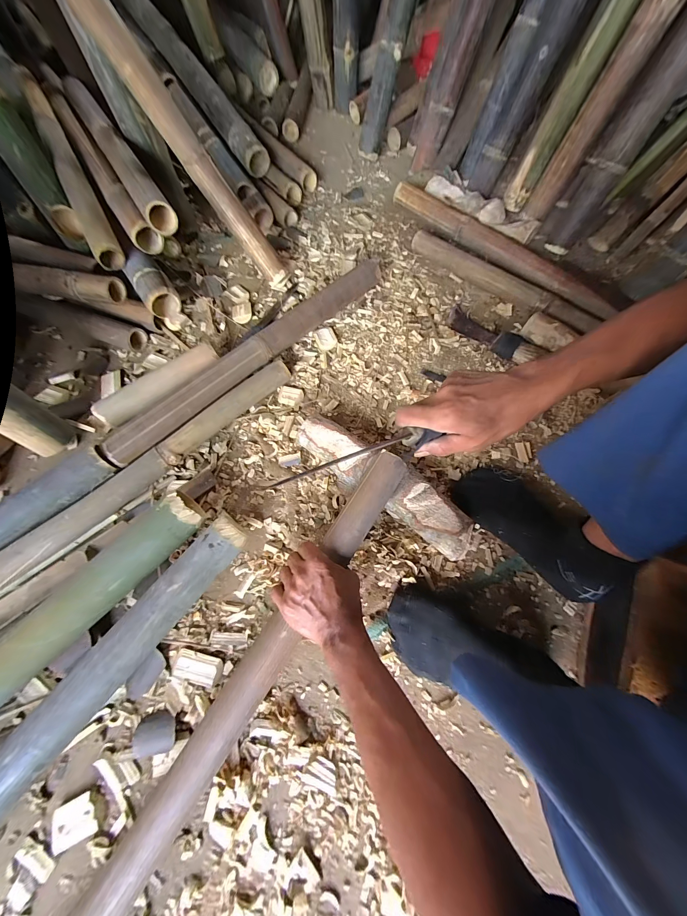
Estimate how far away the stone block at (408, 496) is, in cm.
50.2
